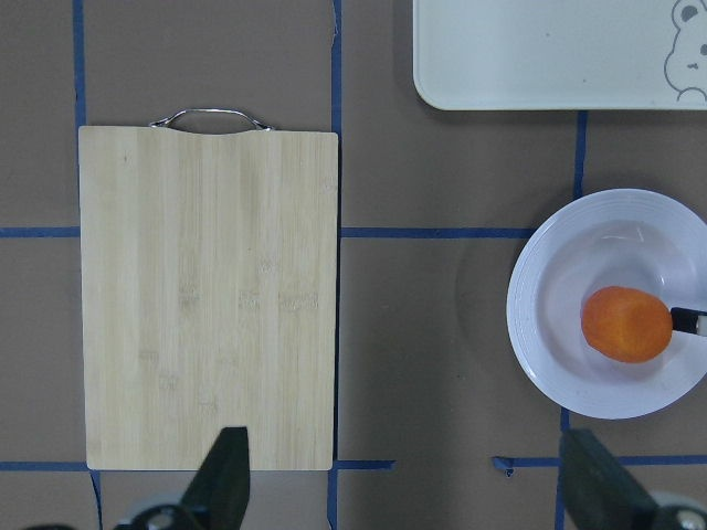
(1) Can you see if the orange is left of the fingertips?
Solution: no
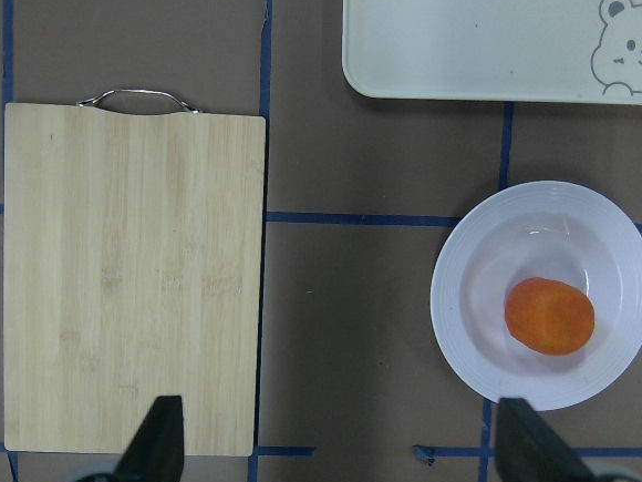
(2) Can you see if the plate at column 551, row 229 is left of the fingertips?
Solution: no
